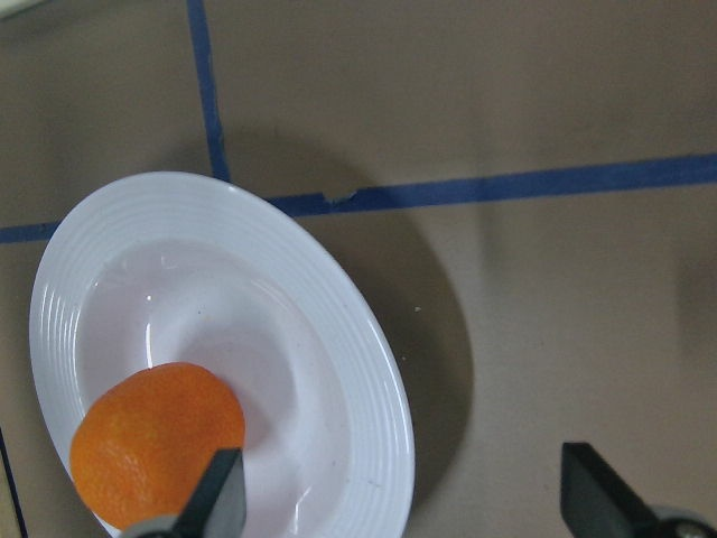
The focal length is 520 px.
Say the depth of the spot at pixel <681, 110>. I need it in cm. It's 16.8 cm away.
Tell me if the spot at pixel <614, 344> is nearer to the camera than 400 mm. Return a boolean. true
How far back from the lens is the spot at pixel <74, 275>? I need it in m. Roughly 0.260 m.
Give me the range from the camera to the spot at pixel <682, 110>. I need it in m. About 0.168 m from the camera.
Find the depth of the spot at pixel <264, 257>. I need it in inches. 8.3 in, roughly.
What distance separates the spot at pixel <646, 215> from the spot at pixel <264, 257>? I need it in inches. ~5.6 in
